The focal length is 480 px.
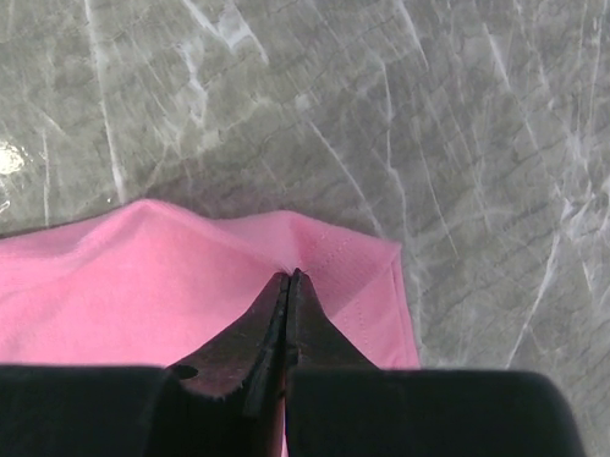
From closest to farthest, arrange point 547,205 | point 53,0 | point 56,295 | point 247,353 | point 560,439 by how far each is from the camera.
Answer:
point 560,439
point 247,353
point 53,0
point 56,295
point 547,205

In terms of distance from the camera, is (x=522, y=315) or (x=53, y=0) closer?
(x=53, y=0)

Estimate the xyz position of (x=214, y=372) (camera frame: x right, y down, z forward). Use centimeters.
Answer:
(-1.4, 2.3, 7.6)

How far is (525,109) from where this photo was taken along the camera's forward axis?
0.187m

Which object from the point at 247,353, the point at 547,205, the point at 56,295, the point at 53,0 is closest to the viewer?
the point at 247,353

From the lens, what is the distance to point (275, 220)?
169 millimetres

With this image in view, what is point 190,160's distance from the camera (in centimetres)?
15.5

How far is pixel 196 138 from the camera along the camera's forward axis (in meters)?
0.154

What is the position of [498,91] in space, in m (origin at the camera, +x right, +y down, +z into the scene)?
(0.074, -0.052, 0.182)

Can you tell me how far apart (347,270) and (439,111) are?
0.224 ft

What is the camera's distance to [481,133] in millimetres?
184

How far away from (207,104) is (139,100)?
0.020 metres

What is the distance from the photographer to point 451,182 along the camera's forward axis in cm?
18.5

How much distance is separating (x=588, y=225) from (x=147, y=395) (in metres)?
0.224

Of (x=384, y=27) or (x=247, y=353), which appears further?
(x=384, y=27)

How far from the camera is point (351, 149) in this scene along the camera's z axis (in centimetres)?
17.0

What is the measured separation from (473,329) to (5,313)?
17.7 cm

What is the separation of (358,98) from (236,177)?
5.1 centimetres

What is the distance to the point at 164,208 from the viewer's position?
0.155 m

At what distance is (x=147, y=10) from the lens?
0.141 metres

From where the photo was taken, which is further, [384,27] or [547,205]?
[547,205]

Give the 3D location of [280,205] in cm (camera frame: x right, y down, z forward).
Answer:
(-0.9, -0.8, 16.8)
